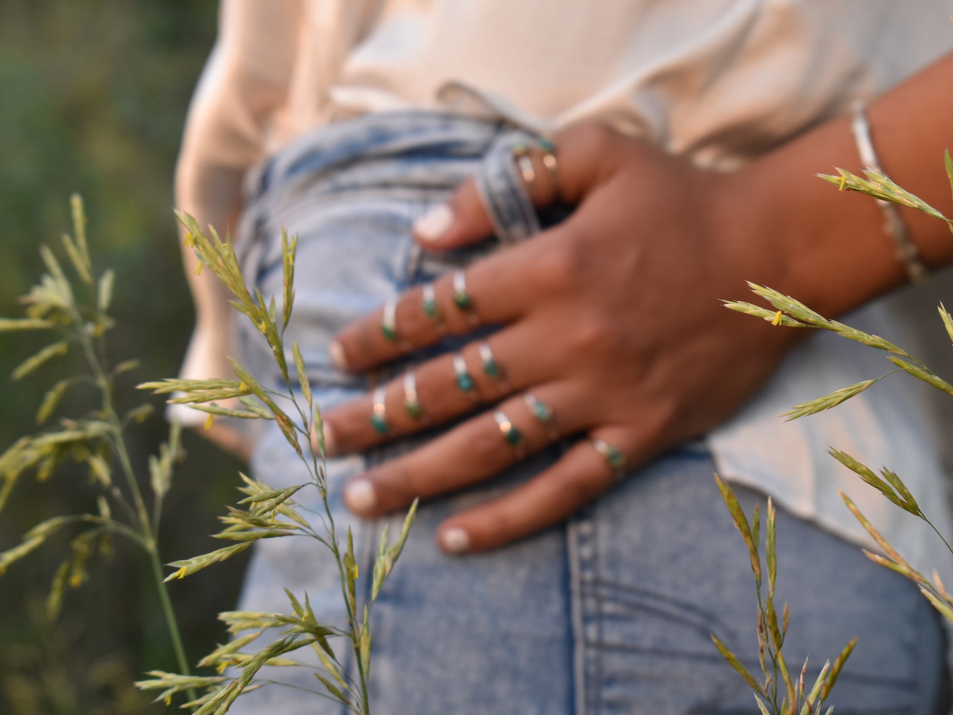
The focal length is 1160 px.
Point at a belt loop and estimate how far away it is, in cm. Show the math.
Location: (506, 190)
Edge pixels: (499, 133), (513, 241)
Apparent size = √((513 - 499)² + (241 - 133)²) = 109 px
Physical size ≈ 3.7 cm
Depth = focal length · physical size / apparent size = 1160 · 3.7 / 109 = 39.4 cm
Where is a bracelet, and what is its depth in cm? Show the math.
Location: (886, 207)
Edge pixels: (851, 106), (914, 280)
Apparent size = √((914 - 851)² + (280 - 106)²) = 185 px
Physical size ≈ 5.8 cm
Depth = focal length · physical size / apparent size = 1160 · 5.8 / 185 = 36.4 cm
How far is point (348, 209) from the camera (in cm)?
40.1
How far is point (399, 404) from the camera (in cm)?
37.6
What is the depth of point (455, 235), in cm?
38.8
